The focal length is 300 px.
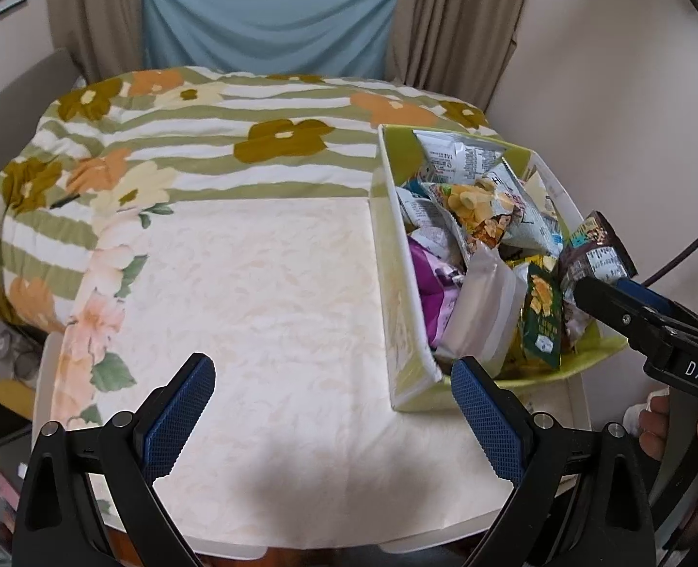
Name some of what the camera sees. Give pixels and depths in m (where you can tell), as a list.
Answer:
- cream tablecloth (262,293): 0.338 m
- green packet (543,318): 0.230 m
- purple packet (432,289): 0.267 m
- green-striped floral blanket (189,124): 0.780 m
- translucent white pouch (480,308): 0.208 m
- box (386,250)

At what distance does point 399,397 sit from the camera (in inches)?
10.17

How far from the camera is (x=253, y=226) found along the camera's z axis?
389 mm

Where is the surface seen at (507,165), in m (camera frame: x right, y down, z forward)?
(0.188, -0.135, 0.294)

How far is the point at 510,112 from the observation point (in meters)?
1.06

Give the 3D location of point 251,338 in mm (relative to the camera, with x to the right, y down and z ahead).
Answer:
(-105, 60, 309)

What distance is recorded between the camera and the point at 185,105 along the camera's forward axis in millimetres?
805

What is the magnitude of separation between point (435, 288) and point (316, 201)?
0.809 feet

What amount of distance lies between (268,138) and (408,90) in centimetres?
74.6

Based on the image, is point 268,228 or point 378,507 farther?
point 268,228

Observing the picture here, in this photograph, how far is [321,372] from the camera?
304 millimetres

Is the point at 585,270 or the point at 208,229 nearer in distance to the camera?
the point at 585,270

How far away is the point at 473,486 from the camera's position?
246mm

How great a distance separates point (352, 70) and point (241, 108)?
66.2 cm

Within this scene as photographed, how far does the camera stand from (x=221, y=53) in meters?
0.99

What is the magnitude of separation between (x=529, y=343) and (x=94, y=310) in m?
0.49

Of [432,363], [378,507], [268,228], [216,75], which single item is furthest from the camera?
[216,75]

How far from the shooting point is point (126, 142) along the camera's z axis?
73.5cm
